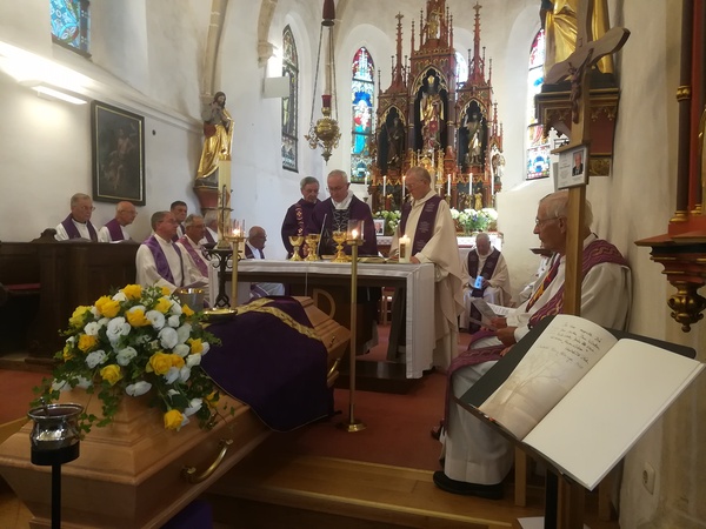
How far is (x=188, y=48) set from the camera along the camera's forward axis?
9.23 m

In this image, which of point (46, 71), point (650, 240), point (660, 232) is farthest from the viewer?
point (46, 71)

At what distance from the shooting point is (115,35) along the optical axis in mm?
7922

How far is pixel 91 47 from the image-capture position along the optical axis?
25.2 ft

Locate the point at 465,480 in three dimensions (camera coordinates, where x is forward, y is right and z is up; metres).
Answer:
(2.67, 0.54, -1.03)

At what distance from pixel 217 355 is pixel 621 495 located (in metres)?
1.85

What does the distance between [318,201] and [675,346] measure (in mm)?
5228

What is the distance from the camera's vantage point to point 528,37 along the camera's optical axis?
13367mm

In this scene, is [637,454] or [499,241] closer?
[637,454]

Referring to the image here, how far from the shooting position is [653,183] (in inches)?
87.2

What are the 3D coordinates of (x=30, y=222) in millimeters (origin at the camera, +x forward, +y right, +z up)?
(6254, -3622, 468)

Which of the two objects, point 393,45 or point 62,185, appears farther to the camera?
point 393,45

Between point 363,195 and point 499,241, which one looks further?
point 363,195

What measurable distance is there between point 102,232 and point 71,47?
2.50 meters

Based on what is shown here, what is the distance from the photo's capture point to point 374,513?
2.46 metres

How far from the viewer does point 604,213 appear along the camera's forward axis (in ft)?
11.9

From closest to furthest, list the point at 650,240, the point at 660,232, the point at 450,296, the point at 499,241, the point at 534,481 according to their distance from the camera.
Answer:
the point at 650,240 < the point at 660,232 < the point at 534,481 < the point at 450,296 < the point at 499,241

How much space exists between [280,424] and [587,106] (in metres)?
1.80

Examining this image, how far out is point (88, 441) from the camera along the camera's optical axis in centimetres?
173

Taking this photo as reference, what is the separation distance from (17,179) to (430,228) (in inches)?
178

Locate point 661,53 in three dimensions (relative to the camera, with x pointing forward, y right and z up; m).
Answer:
(2.14, 1.18, 0.81)

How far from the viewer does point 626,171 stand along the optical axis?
109 inches

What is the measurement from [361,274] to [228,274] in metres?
1.37
